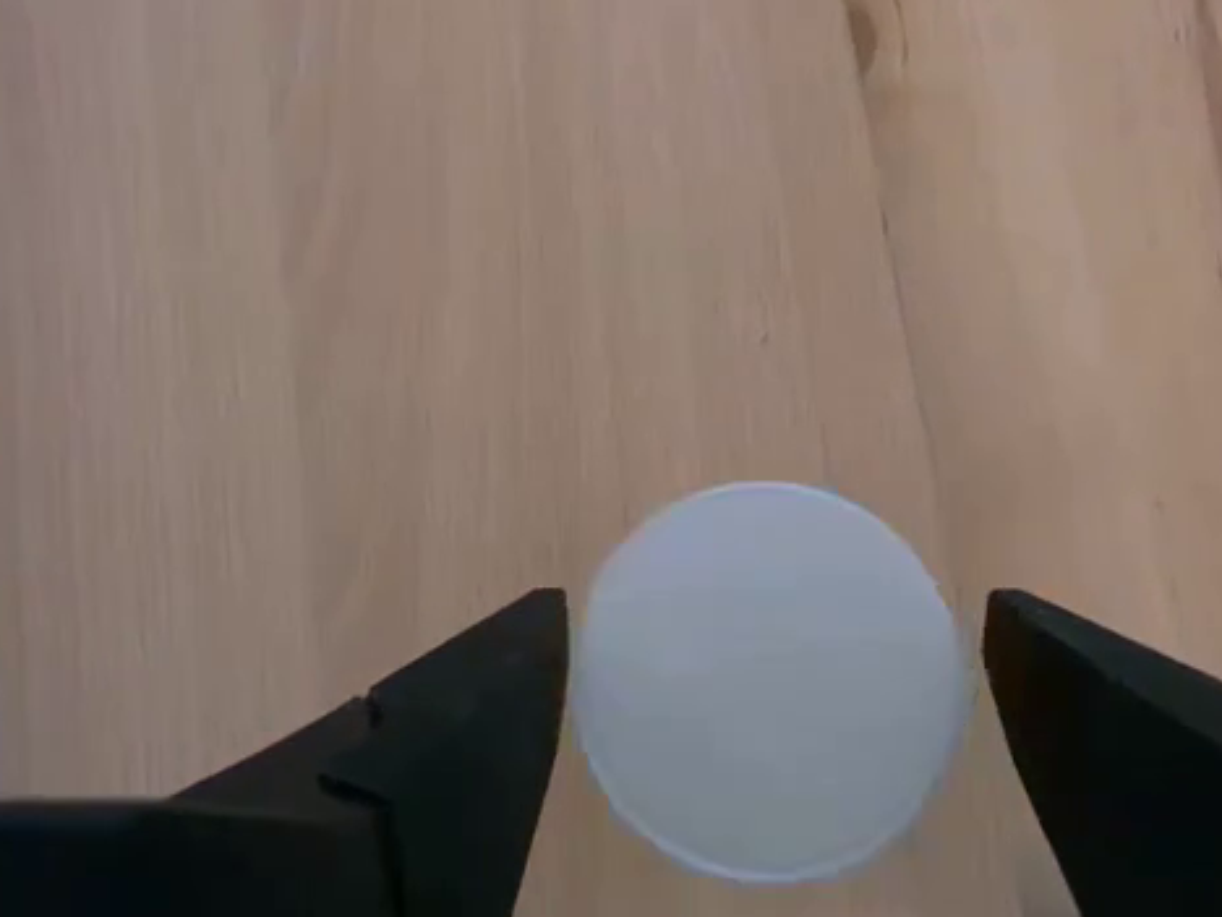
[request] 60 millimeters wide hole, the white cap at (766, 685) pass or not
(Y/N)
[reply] Y
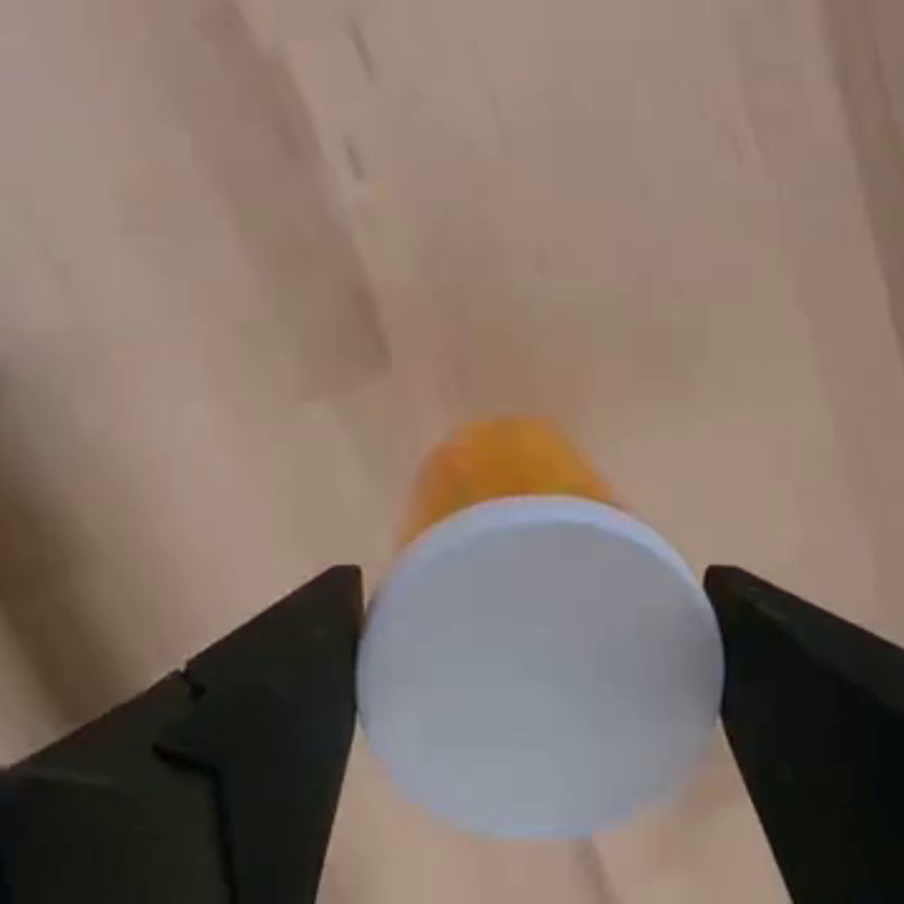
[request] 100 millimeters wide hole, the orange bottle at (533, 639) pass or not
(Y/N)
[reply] Y
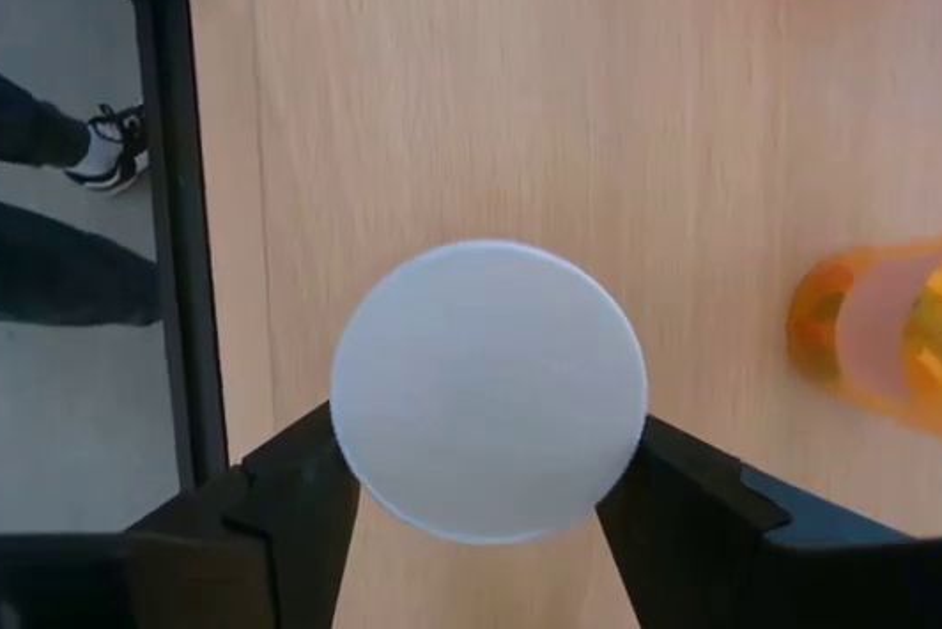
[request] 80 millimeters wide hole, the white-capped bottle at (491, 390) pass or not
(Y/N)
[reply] Y
